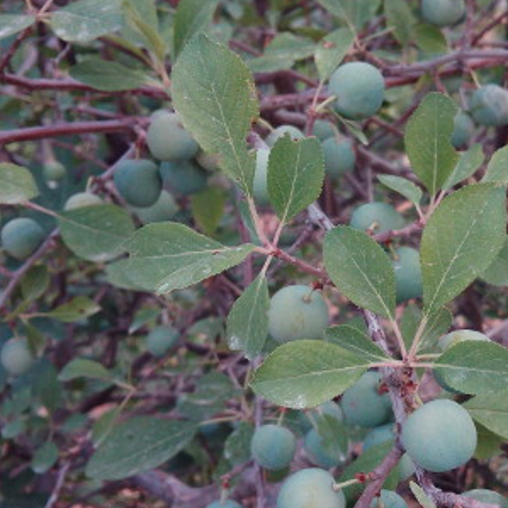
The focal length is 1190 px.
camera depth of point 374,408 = 22.6 centimetres
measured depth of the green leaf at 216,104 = 21.0 centimetres
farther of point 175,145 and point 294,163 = Point 175,145
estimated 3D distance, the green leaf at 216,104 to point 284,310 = 4.0 centimetres
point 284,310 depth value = 22.2 centimetres
